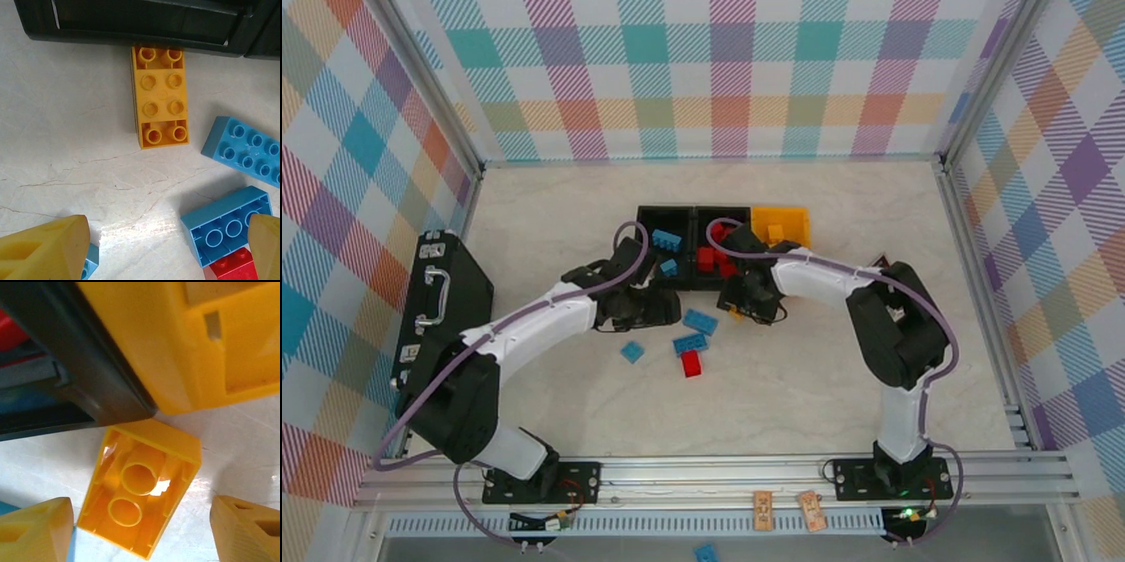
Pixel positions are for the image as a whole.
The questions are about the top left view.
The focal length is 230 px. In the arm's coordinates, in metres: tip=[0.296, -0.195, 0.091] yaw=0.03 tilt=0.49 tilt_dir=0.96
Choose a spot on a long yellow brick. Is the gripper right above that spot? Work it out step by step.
Long yellow brick: pixel (158, 96)
Going straight down, the gripper lands at: (136, 184)
Offset right in the picture ≈ 0.011 m
Offset up in the picture ≈ 0.059 m
Picture right, in the arm's axes = (cos(yaw), sin(yaw)) = (cos(0.03), sin(0.03)) = (1.000, 0.030)
Picture up, in the arm's axes = (-sin(yaw), cos(yaw)) = (-0.030, 1.000)
Move = offset right × picture right + offset up × picture up = 0.011 × (1.000, 0.030) + 0.059 × (-0.030, 1.000) = (0.009, 0.059) m
Goal = tip + move = (0.296, -0.195) + (0.009, 0.059) = (0.305, -0.136) m
Length of the move = √(0.009² + 0.059²) = 0.060 m
Lined up (within 0.02 m)? 0.060 ≥ 0.02, so no
